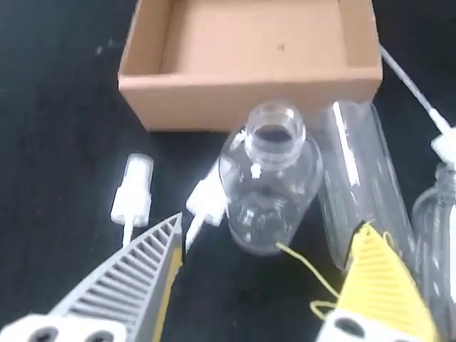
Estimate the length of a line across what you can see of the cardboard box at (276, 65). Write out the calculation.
Real size: about 15.3 cm
Opposite edges: (120, 65), (380, 65)
Apparent size = 380 - 120 = 260 px
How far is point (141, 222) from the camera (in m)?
0.215
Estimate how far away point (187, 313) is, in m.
0.194
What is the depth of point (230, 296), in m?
0.194
